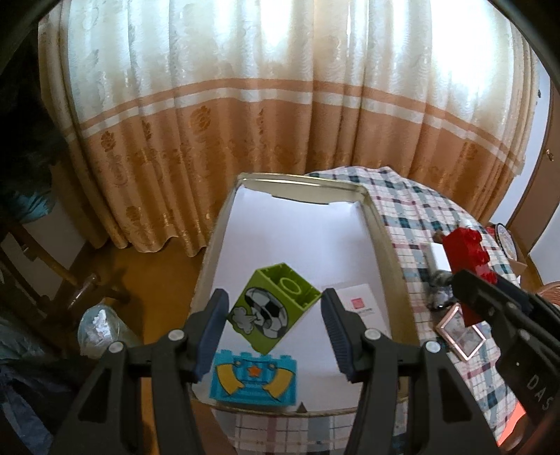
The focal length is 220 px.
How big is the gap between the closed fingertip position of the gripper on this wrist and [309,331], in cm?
8.8

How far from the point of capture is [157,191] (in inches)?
29.94

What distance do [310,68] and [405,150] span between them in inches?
13.41

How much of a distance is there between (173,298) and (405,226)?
0.900 meters

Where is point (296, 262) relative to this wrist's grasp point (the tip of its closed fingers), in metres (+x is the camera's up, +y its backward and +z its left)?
(0.008, -0.118, -0.026)

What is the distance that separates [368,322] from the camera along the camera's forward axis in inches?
6.77

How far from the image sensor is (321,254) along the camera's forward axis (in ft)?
0.850

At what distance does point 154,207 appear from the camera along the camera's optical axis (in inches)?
32.83

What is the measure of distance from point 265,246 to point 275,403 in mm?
177

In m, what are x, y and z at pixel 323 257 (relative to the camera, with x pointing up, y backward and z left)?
(-0.022, -0.255, -0.060)

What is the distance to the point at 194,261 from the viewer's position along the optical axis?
970 mm

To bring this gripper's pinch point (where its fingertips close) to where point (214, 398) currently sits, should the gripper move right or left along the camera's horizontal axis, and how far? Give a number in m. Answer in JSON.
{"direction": "left", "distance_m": 0.041}

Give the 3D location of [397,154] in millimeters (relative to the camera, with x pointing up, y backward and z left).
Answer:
(245, -507, -356)

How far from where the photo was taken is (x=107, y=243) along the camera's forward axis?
1022mm

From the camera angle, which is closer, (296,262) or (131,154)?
(296,262)

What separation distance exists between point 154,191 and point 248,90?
56.4 cm

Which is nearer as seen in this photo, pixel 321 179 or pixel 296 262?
pixel 296 262

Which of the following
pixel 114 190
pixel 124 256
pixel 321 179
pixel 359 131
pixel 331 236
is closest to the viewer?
pixel 331 236

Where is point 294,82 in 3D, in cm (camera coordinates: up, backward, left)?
(40.0, -43.9, -5.4)

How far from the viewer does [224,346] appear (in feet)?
0.570

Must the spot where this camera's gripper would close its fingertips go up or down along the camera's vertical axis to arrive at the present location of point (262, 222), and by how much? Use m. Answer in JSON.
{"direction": "up", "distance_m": 0.057}

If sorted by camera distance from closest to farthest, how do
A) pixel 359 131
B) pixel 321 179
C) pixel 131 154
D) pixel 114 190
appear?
pixel 321 179 < pixel 359 131 < pixel 131 154 < pixel 114 190

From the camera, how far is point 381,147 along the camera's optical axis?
0.515 metres

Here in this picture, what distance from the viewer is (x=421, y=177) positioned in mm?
565

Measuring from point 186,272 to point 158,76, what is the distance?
81.4 centimetres

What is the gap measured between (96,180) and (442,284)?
3.709 ft

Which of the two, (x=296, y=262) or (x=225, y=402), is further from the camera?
(x=296, y=262)
